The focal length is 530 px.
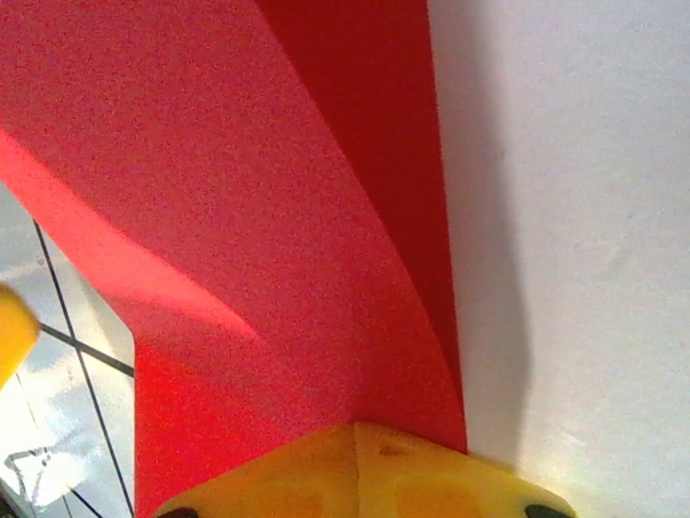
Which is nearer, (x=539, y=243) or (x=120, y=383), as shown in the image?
(x=539, y=243)

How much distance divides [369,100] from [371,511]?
0.049 m

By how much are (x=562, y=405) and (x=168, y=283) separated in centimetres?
8.2

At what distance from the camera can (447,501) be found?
66mm

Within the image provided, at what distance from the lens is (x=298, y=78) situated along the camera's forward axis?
0.069m

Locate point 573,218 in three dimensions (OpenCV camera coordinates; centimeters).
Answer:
(2.4, -0.4, 5.6)

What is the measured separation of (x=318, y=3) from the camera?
62mm

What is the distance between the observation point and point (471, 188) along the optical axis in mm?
63

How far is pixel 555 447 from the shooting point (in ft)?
0.219

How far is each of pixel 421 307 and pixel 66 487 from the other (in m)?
0.273

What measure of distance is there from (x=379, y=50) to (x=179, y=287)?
7.0cm

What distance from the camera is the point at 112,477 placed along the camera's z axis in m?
0.206

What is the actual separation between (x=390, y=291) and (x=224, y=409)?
0.064 meters

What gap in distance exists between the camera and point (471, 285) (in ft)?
0.220

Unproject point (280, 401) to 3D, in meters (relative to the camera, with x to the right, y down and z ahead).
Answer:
(-0.013, 0.028, 0.103)

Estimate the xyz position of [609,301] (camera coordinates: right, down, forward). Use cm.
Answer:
(2.8, 0.5, 5.6)

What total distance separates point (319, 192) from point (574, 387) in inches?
1.63

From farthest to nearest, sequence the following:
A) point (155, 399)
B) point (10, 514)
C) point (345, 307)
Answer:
point (10, 514) > point (155, 399) > point (345, 307)

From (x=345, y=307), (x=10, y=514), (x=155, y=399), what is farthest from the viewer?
(x=10, y=514)

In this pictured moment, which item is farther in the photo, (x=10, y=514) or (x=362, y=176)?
(x=10, y=514)

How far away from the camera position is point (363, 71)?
0.207ft

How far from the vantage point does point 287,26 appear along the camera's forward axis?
67 mm
